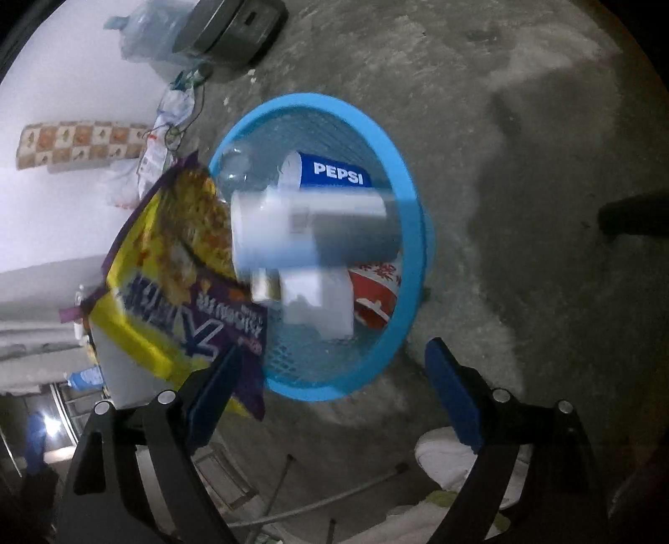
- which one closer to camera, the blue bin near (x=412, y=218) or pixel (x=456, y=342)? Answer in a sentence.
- When the blue bin near (x=412, y=218) and pixel (x=456, y=342) are compared by distance to the camera, the closer is the blue bin near (x=412, y=218).
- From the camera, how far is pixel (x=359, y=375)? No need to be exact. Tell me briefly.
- The range from the camera to pixel (x=359, y=375) is 6 inches.
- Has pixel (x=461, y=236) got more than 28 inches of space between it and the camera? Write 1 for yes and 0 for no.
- 0
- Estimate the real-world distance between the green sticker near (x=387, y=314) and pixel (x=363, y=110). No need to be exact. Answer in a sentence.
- This image doesn't seem to have a green sticker in it.
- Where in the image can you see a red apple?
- I can't spot any red apple.
